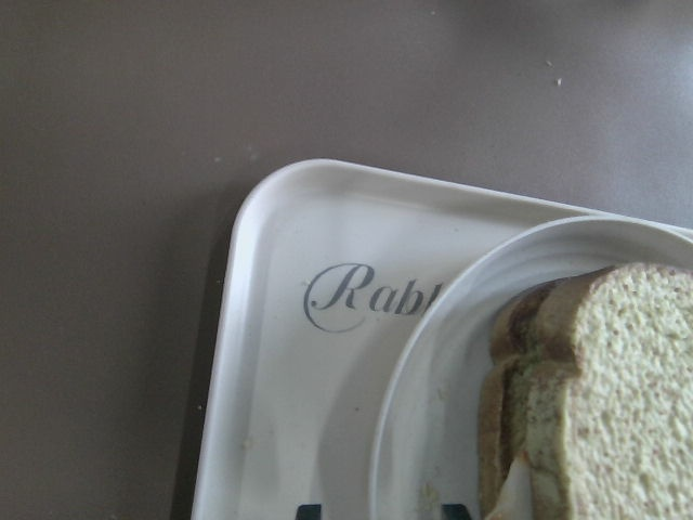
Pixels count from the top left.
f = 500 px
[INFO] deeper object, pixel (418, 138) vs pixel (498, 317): pixel (418, 138)
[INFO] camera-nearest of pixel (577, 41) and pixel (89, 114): pixel (89, 114)
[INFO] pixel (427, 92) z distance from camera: 226 mm
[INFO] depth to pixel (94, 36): 192 mm
